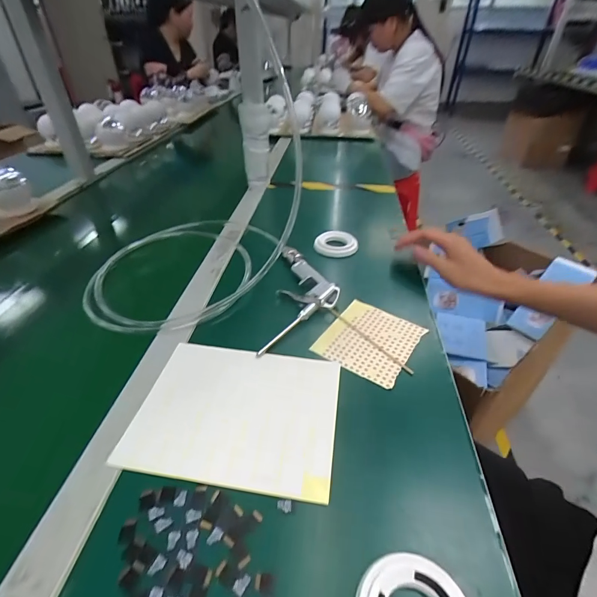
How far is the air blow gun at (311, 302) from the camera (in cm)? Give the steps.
Opposite edges: (286, 246), (259, 357)
Real span ≈ 15.3 cm
Span in the image = √((286 − 259)² + (357 − 246)²) = 114 px
Focal length ≈ 340 px
Distance from the camera = focal length × real span ÷ span in the image = 340 × 15.3 ÷ 114 = 45.6 cm
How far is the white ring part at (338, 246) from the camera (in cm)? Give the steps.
Opposite edges: (313, 244), (358, 244)
Real span ≈ 7.7 cm
Span in the image = 358 − 313 = 45 px
Distance from the camera = focal length × real span ÷ span in the image = 340 × 7.7 ÷ 45 = 58.2 cm
